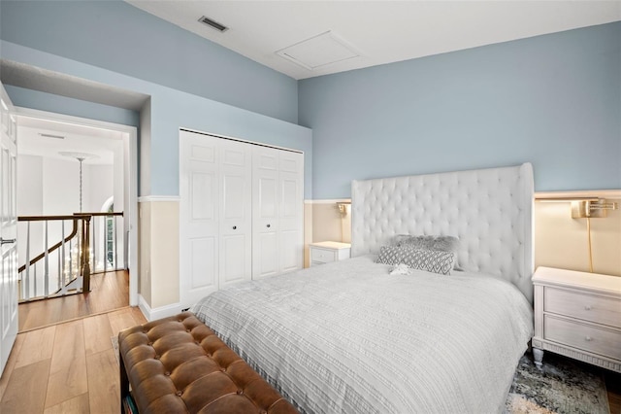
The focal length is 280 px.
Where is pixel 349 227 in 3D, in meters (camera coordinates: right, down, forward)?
(0.55, 0.29, 3.96)

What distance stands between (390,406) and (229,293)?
1.29 meters

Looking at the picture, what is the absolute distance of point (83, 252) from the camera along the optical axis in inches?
158

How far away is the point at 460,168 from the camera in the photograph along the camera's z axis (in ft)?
9.72

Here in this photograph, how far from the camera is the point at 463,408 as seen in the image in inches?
44.9

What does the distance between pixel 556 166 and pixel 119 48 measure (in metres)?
4.37

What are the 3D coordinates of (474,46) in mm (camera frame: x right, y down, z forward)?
(1667, -1627, 2881)

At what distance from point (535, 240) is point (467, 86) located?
1.62 metres

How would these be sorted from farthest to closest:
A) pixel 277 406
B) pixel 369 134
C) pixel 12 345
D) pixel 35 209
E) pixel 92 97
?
pixel 35 209 → pixel 369 134 → pixel 92 97 → pixel 12 345 → pixel 277 406

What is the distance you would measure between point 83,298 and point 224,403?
3604 millimetres

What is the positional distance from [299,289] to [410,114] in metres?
2.48

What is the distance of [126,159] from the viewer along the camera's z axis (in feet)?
15.2

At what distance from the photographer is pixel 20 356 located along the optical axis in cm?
224

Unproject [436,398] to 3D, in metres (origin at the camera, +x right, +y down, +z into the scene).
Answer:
(0.46, 0.70, 1.04)

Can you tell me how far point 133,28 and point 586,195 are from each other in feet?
15.0

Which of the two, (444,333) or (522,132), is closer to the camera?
(444,333)

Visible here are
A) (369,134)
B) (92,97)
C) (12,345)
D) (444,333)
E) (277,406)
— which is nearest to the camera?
(277,406)

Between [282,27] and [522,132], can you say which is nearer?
[522,132]

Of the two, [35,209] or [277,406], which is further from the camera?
[35,209]

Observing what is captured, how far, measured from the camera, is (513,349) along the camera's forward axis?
68.9 inches

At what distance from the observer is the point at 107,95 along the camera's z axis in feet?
9.46

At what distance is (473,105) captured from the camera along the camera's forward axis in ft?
9.41

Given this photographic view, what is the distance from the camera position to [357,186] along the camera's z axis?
3.62m
